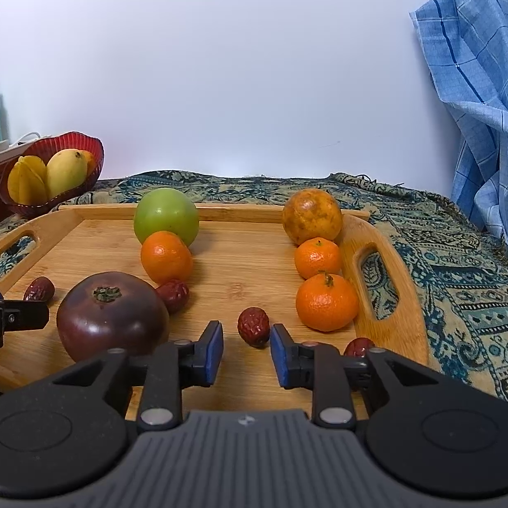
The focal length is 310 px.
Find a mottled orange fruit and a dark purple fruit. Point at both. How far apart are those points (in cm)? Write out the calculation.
Mottled orange fruit: at (312, 216), depth ≈ 25.5 cm
Dark purple fruit: at (112, 315), depth ≈ 14.4 cm
Difference in the image plane ≈ 13.8 cm
Depth difference = 25.5 - 14.4 = 11.1 cm
Straight-line distance = sqrt(difference in the image plane^2 + depth difference^2) = sqrt(13.8^2 + 11.1^2) = 17.7 cm
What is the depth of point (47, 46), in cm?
52.0
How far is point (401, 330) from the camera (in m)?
0.158
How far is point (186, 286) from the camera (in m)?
0.214
